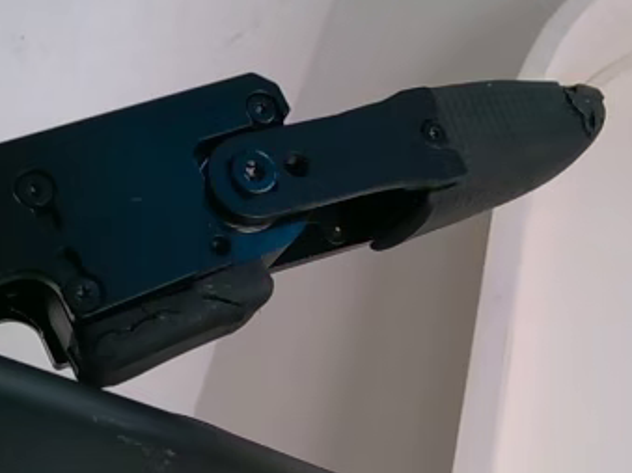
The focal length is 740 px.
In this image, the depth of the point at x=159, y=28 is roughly 527 millimetres.
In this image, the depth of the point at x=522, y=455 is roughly 861 millimetres.
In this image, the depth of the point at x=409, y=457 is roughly 902 millimetres.
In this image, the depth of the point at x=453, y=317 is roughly 1009 millimetres.
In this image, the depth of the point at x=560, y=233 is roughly 1038 millimetres.
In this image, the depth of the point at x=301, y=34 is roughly 858 millimetres.
